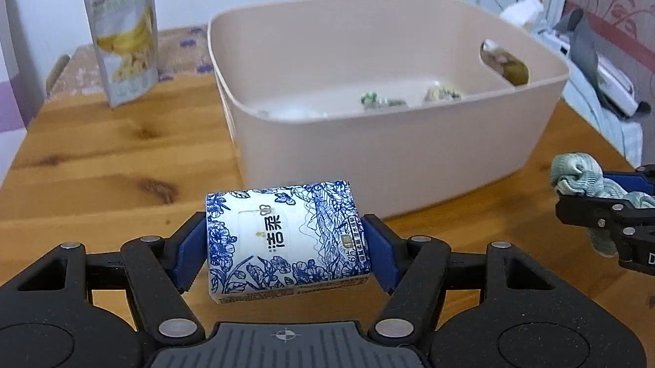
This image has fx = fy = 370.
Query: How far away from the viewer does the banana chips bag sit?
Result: 37.1 cm
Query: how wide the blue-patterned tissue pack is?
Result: 5.8 cm
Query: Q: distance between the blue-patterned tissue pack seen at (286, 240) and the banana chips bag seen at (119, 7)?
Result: 35.6 cm
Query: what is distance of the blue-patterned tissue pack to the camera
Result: 13.1 cm
